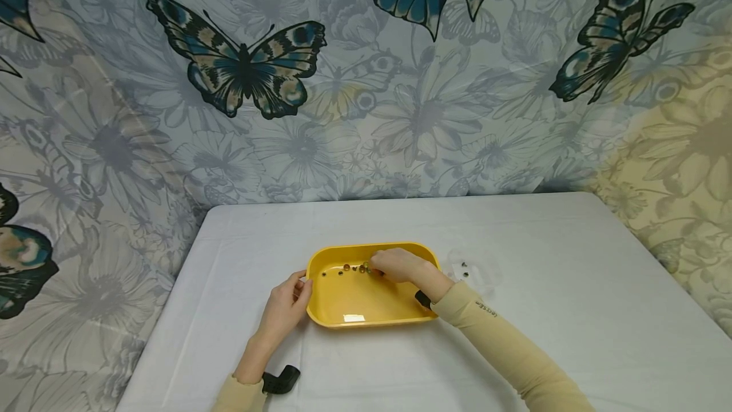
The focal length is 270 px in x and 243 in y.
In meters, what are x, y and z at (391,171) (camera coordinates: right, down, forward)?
(0.082, -0.092, 0.651)

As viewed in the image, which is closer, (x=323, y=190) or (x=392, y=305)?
(x=392, y=305)

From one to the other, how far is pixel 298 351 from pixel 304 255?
0.666 ft

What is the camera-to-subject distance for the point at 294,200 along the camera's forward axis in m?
0.689

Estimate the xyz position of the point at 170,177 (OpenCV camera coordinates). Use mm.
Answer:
(-416, -70, 597)

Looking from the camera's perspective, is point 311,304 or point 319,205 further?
point 319,205

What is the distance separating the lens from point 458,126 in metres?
0.521

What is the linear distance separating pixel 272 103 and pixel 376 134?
0.215 m

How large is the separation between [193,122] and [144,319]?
39.6 centimetres

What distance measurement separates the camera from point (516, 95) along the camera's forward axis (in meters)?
0.460

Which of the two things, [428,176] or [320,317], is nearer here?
[320,317]

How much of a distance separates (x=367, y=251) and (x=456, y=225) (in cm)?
22.6

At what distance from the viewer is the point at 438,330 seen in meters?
0.468

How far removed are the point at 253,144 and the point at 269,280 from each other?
306 mm

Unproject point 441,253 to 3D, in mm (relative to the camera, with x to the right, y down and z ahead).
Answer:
(181, 115, 579)

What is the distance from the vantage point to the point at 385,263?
0.463m

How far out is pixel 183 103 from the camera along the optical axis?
466 mm

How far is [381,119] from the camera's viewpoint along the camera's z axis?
1.753 feet

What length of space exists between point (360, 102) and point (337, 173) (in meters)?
0.189

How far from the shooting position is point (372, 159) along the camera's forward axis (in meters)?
0.623

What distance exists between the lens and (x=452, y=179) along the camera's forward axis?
63.4 cm

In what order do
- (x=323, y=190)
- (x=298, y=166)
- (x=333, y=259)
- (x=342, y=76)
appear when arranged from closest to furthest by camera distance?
(x=342, y=76)
(x=333, y=259)
(x=298, y=166)
(x=323, y=190)

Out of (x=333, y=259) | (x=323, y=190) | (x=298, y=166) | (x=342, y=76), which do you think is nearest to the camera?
(x=342, y=76)
